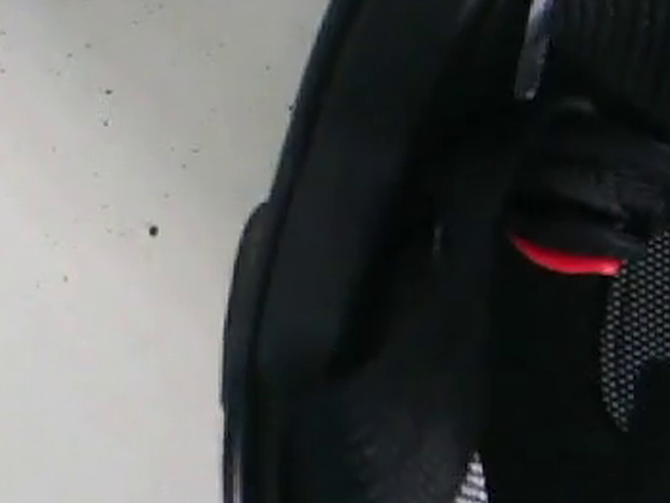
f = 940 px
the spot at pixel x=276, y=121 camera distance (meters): 0.241
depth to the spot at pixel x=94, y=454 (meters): 0.252
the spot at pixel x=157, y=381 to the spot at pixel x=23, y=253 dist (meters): 0.048
